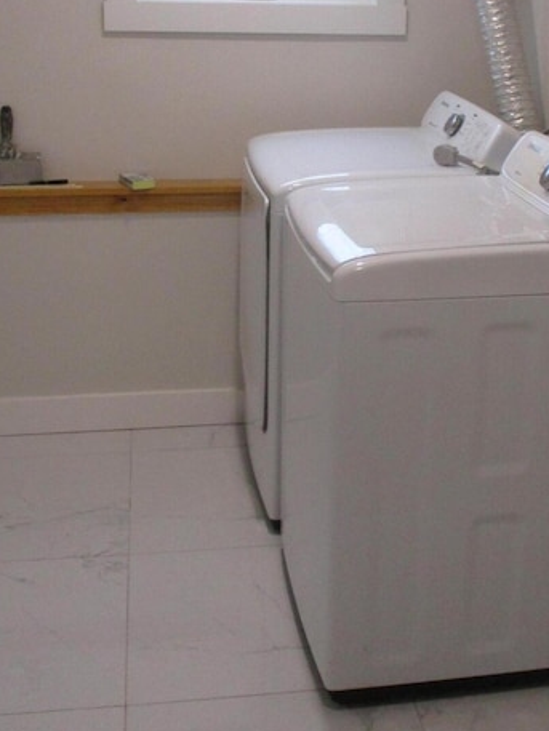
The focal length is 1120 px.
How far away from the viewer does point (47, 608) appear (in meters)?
2.58

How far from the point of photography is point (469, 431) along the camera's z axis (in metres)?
2.06

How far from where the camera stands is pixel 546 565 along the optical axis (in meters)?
2.20

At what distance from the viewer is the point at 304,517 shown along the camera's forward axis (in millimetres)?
2324

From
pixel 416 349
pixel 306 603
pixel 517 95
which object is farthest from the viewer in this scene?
pixel 517 95

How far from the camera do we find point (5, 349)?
331 centimetres

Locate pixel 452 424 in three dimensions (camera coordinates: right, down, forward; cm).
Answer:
(32, 11, 204)

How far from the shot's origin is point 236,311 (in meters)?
3.36

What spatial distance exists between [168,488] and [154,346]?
19.2 inches

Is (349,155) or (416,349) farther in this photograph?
(349,155)

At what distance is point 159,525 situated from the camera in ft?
9.53

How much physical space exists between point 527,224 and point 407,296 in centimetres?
32

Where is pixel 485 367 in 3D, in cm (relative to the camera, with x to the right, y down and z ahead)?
(38, 0, 202)

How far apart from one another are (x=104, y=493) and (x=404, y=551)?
3.82ft

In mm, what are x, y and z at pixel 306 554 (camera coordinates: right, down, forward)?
(67, 382, 2335)

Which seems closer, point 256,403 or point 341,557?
point 341,557

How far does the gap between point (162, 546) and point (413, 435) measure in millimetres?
985

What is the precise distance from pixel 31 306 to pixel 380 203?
4.53 ft

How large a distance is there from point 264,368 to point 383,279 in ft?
2.61

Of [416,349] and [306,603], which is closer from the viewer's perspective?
[416,349]

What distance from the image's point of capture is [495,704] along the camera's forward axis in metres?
2.27

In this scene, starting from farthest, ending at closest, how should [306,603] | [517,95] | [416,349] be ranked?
[517,95], [306,603], [416,349]

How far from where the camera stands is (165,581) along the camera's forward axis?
267 centimetres
